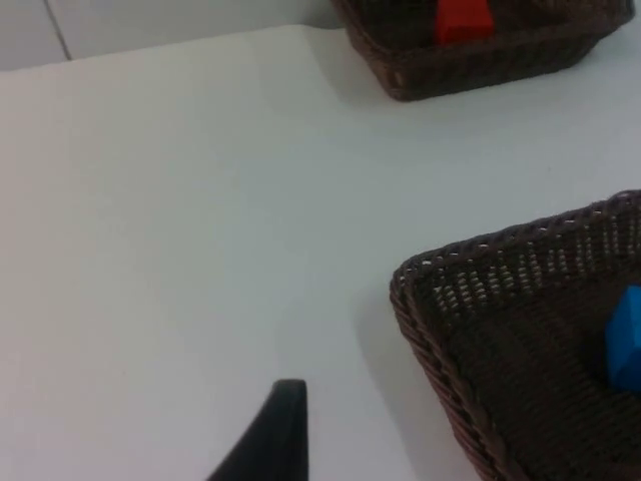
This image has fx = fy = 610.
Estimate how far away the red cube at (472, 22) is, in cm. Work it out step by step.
Physical size ≈ 5.8 cm
Edge pixels: (436, 22), (493, 22)
Size in pixels = 493 − 436 = 57 px
Depth = focal length × physical size ÷ size in pixels = 610 × 5.8 ÷ 57 = 62.1 cm
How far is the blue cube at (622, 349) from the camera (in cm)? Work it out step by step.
Physical size ≈ 6.1 cm
Edge pixels: (622, 297), (622, 389)
Size in pixels = 389 − 297 = 92 px
Depth = focal length × physical size ÷ size in pixels = 610 × 6.1 ÷ 92 = 40.4 cm
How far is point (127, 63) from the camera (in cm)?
71.0
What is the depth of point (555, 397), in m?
0.418
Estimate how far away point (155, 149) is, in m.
0.611
